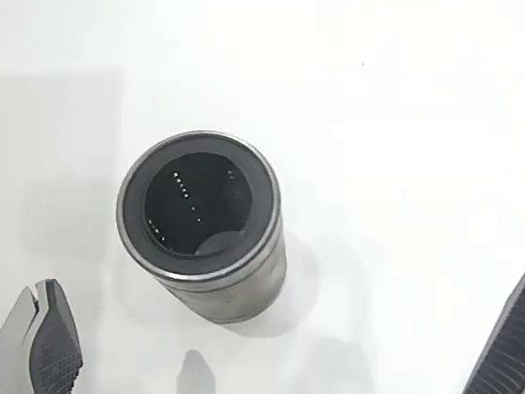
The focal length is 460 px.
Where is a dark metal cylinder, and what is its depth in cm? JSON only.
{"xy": [228, 251], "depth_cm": 14.2}
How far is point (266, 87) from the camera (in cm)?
23.7
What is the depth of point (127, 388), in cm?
19.2
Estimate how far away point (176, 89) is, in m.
0.239
